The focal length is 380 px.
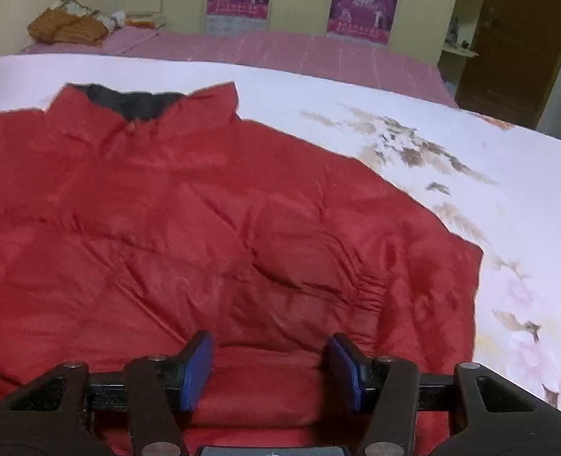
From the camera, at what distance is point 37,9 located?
48.84 inches

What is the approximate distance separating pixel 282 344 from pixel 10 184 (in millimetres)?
202

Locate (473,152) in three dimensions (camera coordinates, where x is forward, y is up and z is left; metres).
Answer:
(0.381, 0.087, -0.216)

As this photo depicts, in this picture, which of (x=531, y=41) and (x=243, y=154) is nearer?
(x=243, y=154)

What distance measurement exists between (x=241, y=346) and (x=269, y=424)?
0.04 m

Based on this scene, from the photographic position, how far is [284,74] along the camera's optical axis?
479mm

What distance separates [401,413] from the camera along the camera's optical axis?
2.67 inches

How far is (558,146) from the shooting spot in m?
0.47

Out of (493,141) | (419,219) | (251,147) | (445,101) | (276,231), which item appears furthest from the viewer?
(445,101)

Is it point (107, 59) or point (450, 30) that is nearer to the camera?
point (107, 59)

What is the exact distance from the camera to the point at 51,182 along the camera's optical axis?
0.693 feet

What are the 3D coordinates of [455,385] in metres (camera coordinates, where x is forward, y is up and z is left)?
(0.081, -0.038, -0.043)

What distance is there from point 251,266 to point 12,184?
0.17m

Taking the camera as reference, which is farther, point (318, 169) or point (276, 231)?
point (318, 169)

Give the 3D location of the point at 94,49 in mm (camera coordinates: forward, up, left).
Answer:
(1357, 779, 790)

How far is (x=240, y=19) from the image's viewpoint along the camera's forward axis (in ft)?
6.68

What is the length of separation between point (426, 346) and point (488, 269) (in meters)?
0.12

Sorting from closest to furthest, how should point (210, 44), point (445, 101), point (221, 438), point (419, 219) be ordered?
point (221, 438) → point (419, 219) → point (445, 101) → point (210, 44)

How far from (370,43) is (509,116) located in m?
1.40

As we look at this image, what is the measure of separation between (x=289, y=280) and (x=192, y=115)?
18.7cm

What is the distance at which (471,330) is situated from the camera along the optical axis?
16.9cm

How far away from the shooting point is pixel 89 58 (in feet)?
1.57

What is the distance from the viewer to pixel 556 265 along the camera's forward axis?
9.91 inches
